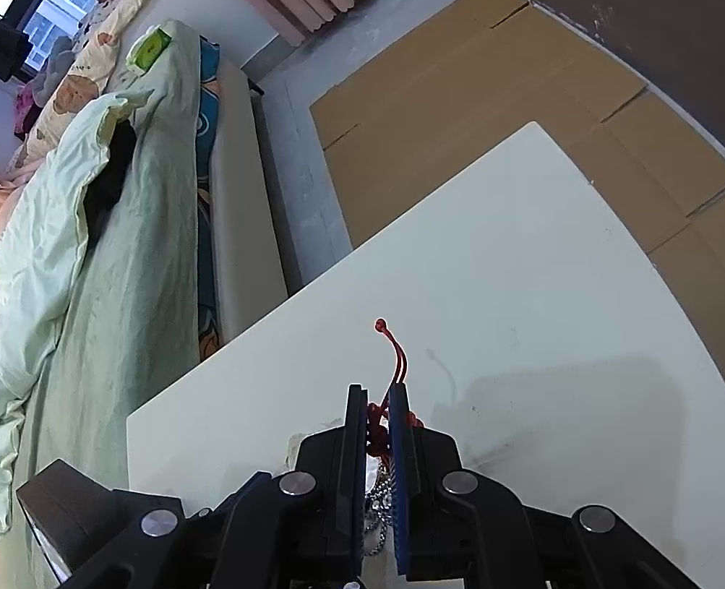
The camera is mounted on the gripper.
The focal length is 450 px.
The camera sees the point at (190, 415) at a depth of 33.9cm.
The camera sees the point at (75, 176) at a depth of 68.3cm.
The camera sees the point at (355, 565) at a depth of 6.6cm.
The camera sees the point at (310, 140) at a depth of 122.1cm.
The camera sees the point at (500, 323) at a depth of 21.1cm.
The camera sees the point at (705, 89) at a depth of 48.3cm.
